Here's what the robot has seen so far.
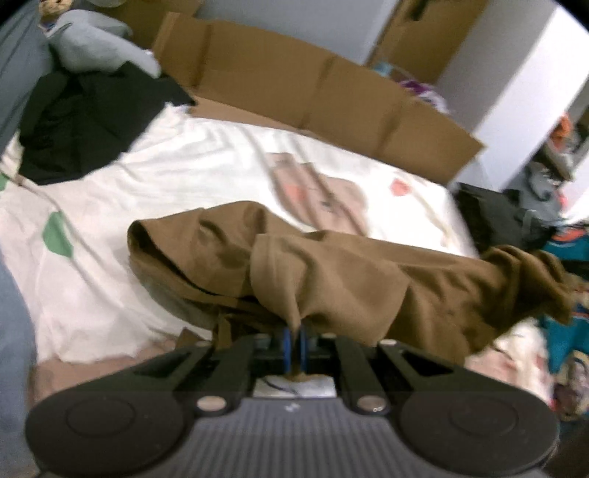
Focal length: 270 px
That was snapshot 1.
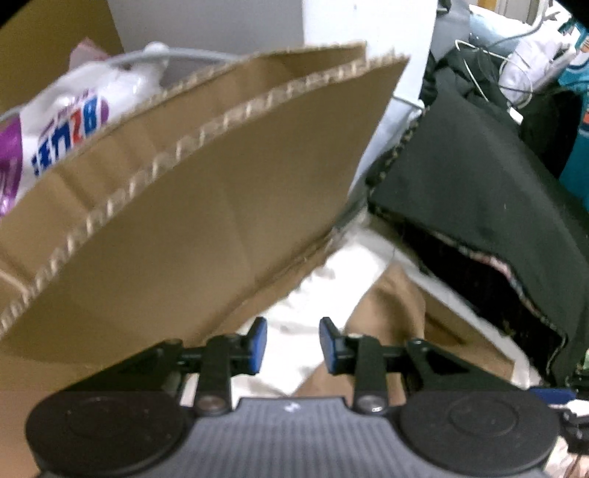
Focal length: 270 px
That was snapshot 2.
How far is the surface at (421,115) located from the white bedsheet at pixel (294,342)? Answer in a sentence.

Measured point to point, the surface at (421,115) and the white bedsheet at pixel (294,342) are 25.5 cm apart.

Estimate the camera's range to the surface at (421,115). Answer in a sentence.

Seen from the camera, the surface at (421,115) lies at a depth of 23.7 cm.

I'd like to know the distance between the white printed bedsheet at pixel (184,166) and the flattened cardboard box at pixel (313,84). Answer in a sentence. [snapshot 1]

Measured in 3D, the distance from the white printed bedsheet at pixel (184,166) to the flattened cardboard box at pixel (313,84) is 37.7 cm.

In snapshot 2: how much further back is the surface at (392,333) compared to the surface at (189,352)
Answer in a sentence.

The additional distance from the camera to the surface at (392,333), beyond the surface at (189,352), is 11.7 cm.

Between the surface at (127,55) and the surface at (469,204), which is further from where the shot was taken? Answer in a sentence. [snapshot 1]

Of the surface at (469,204) and the surface at (127,55), the camera is farther from the surface at (469,204).

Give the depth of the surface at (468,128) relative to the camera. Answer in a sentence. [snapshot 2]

Seen from the camera, the surface at (468,128) lies at a depth of 20.6 cm.

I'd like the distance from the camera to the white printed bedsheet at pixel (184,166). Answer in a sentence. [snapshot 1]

Measured from the camera, the white printed bedsheet at pixel (184,166) is 40.0 cm away.

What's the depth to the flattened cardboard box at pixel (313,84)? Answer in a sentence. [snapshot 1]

The distance between the lens and the flattened cardboard box at pixel (313,84) is 55.7 cm.

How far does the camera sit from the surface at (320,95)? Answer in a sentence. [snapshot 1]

The surface at (320,95) is at a depth of 57.8 cm.

